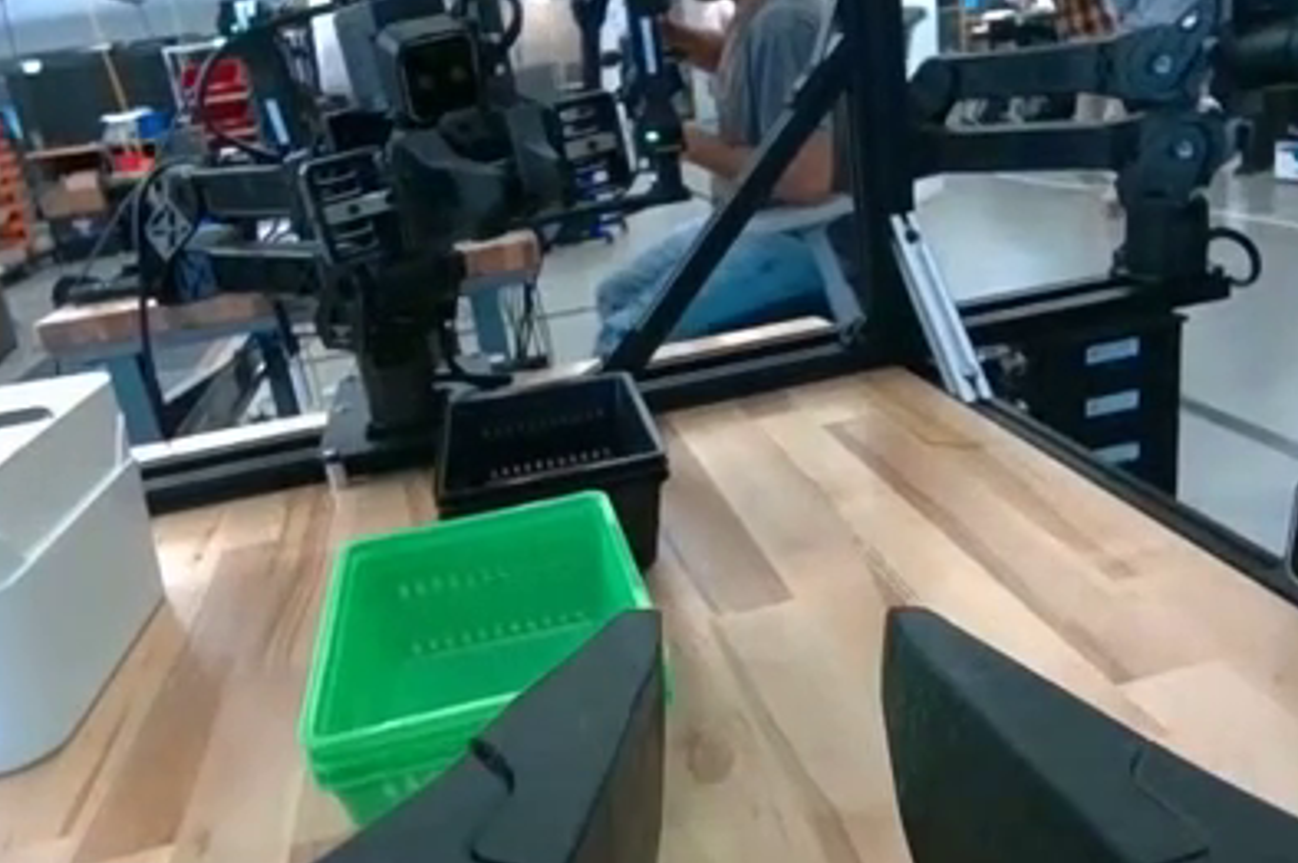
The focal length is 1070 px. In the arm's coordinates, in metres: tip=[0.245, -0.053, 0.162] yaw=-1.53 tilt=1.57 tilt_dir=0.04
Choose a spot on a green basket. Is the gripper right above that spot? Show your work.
Green basket: pixel (466, 607)
Going straight down, the gripper lands: below the picture
Offset right in the picture ≈ -0.128 m
Offset up in the picture ≈ 0.322 m
Picture right, in the arm's axes = (cos(yaw), sin(yaw)) = (cos(-1.53), sin(-1.53)) = (0.041, -0.999)
Picture up, in the arm's axes = (-sin(yaw), cos(yaw)) = (0.999, 0.041)
Move = offset right × picture right + offset up × picture up = -0.128 × (0.041, -0.999) + 0.322 × (0.999, 0.041) = (0.316, 0.141) m
Goal = tip + move = (0.245, -0.053) + (0.316, 0.141) = (0.561, 0.088) m
Distance to move = √(0.316² + 0.141²) = 0.346 m
Lined up (within 0.02 m)? 0.346 ≥ 0.02, so no
